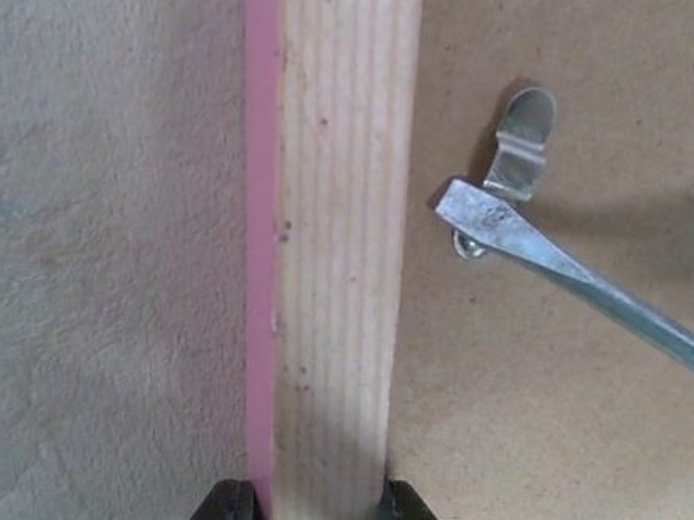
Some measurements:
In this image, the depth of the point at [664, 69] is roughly 3in.
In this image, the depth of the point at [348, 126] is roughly 3in.
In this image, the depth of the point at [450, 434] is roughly 4in.
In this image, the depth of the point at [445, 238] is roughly 3in.
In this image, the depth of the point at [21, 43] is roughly 3in.
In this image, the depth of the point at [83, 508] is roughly 4in.
